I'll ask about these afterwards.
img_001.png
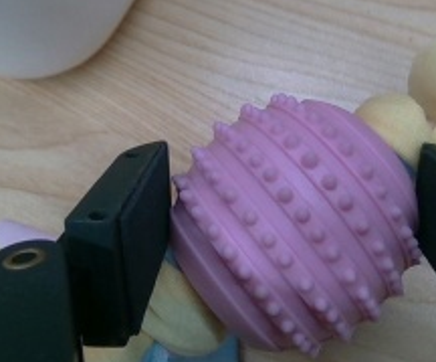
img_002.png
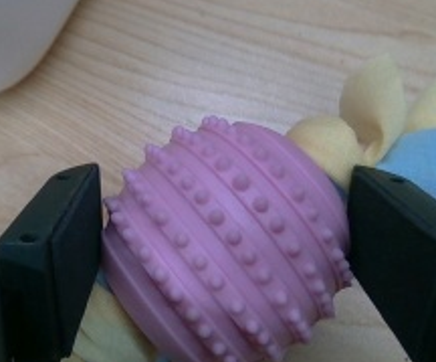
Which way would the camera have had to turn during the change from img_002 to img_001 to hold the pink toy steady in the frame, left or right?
right
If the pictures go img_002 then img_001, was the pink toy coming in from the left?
yes
